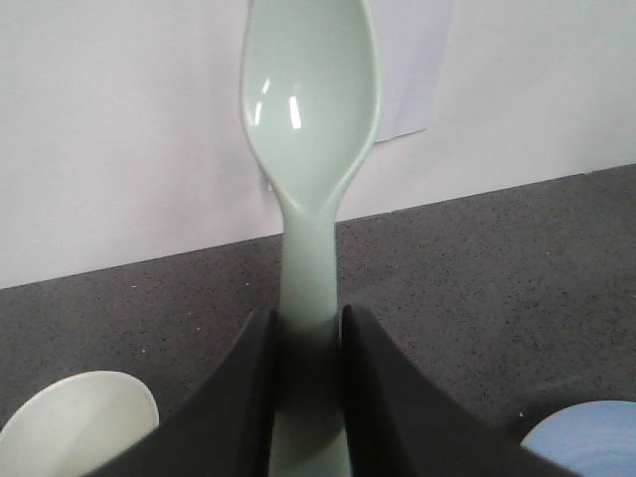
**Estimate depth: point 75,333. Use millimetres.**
Point 75,333 sits about 475 mm away.

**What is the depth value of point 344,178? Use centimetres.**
Around 12.3 cm.

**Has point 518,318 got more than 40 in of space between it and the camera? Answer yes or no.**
no

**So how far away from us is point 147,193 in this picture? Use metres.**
Roughly 0.491 m.

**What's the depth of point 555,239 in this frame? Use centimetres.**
55.3 cm from the camera.

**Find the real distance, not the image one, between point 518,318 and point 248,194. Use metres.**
Straight line: 0.296 m.

